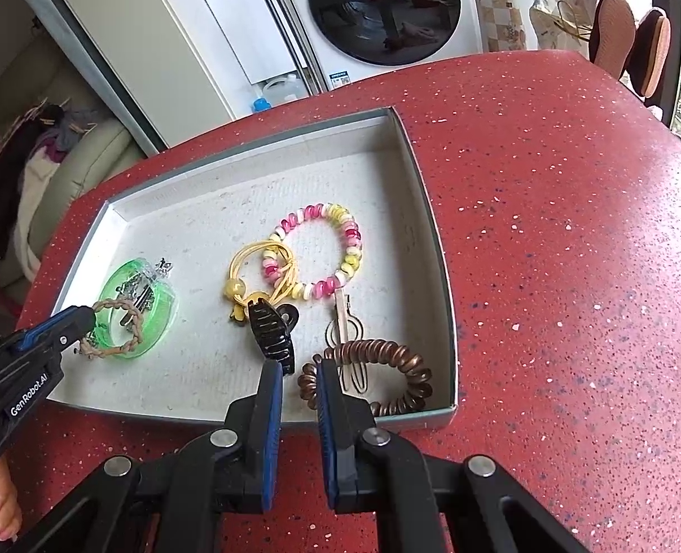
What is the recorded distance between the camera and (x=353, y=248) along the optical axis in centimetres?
19.8

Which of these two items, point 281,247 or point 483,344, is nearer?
point 483,344

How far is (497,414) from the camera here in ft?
0.453

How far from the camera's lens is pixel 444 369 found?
138 mm

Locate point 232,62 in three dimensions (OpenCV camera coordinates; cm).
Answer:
(-34.5, -74.4, 98.8)

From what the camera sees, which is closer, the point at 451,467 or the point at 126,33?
the point at 451,467

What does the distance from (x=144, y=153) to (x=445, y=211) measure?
1.200 meters

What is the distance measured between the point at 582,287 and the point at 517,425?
0.277 feet

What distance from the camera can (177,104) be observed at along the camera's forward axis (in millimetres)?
859

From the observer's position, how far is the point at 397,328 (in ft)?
0.569

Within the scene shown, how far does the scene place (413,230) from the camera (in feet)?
0.673

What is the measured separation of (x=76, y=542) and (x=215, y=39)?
3.958 ft

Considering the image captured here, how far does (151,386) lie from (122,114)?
105.8 centimetres

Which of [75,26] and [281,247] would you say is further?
[75,26]

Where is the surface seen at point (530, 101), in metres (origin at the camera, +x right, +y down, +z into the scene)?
(0.180, -0.159, 0.256)

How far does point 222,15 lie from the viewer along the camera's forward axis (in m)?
0.884

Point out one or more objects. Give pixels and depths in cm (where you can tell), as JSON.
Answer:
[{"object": "shallow grey tray", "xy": [440, 293], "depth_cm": 15.0}, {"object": "coiled copper-brown spiral hair tie", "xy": [395, 356]}]

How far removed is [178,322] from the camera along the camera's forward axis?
21.2 cm
